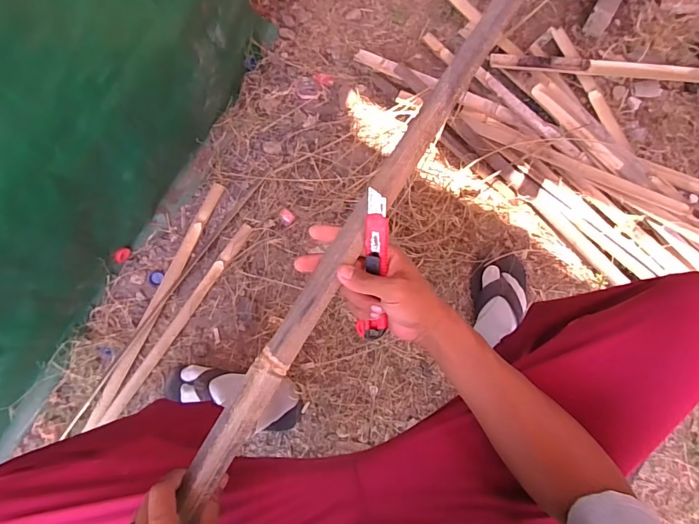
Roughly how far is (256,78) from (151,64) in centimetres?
37.9

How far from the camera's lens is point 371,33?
1.04 meters

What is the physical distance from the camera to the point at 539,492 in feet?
1.35

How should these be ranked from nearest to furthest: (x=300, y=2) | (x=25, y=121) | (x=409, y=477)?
(x=409, y=477) < (x=25, y=121) < (x=300, y=2)

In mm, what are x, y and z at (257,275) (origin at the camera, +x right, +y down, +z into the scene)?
(-189, 28, 918)

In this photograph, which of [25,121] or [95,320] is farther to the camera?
[95,320]

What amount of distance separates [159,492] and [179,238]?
2.087ft

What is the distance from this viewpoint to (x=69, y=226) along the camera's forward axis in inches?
27.29

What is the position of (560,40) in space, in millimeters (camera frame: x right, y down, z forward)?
(464, -485, 929)

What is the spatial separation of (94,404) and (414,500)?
684mm

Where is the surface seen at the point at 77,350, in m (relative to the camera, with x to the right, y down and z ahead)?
(-0.525, 0.171, 0.877)

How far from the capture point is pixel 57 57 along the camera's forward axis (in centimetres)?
54.0

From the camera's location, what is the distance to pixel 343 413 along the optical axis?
83.9 cm

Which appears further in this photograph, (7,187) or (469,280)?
(469,280)

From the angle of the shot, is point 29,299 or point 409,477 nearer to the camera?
point 409,477

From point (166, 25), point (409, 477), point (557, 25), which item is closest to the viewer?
point (409, 477)

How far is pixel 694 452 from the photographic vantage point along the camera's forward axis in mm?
765

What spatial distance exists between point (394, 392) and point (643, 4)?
996mm

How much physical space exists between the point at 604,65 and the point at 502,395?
0.83 m

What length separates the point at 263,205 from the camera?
953mm

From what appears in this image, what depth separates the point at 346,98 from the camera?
99.6 centimetres

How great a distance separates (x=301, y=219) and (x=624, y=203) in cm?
65.1

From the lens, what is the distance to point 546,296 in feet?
2.78
